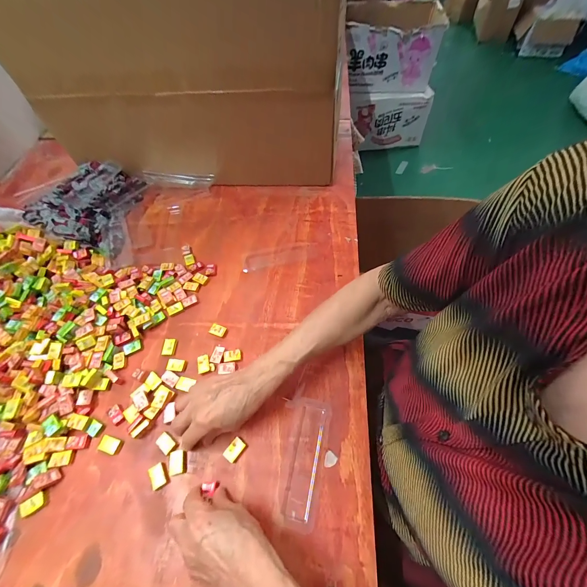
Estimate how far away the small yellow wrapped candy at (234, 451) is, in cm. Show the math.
Edge pixels: (243, 440), (226, 460)
Real size ≈ 3.4 cm
Size in pixels = sqrt((243 - 226)^2 + (460 - 440)^2) = 26 px
Focal length ≈ 280 px
Distance = focal length * real size / size in pixels = 280 * 3.4 / 26 = 36.6 cm
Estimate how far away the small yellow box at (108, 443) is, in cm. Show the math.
Edge pixels: (99, 441), (120, 449)
Real size ≈ 3.0 cm
Size in pixels = sqrt((120 - 99)^2 + (449 - 441)^2) = 22 px
Distance = focal length * real size / size in pixels = 280 * 3.0 / 22 = 38.2 cm
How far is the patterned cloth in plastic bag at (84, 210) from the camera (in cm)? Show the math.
Edge pixels: (116, 165), (55, 235)
Real size ≈ 20.2 cm
Size in pixels = sqrt((116 - 55)^2 + (235 - 165)^2) = 93 px
Distance = focal length * real size / size in pixels = 280 * 20.2 / 93 = 60.8 cm
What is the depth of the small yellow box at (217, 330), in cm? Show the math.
Edge pixels: (210, 327), (225, 333)
Real size ≈ 2.7 cm
Size in pixels = sqrt((225 - 210)^2 + (333 - 327)^2) = 16 px
Distance = focal length * real size / size in pixels = 280 * 2.7 / 16 = 47.2 cm
